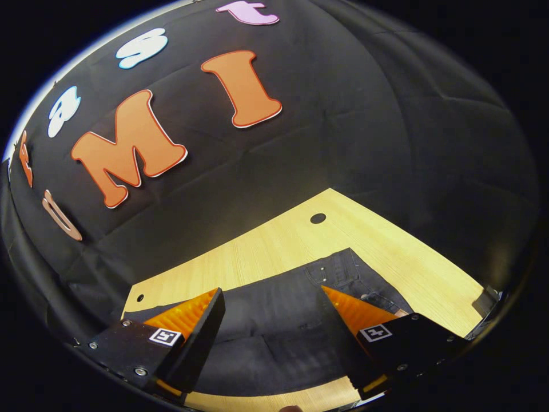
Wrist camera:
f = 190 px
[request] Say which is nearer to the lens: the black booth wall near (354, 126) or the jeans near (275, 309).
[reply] the jeans
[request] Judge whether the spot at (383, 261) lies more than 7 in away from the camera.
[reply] yes
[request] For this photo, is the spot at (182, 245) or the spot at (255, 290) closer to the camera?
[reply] the spot at (255, 290)
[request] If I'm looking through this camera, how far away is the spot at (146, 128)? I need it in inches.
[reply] 14.5 in
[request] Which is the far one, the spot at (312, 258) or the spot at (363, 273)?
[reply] the spot at (312, 258)
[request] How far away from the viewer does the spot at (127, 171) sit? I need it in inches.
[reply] 15.6 in
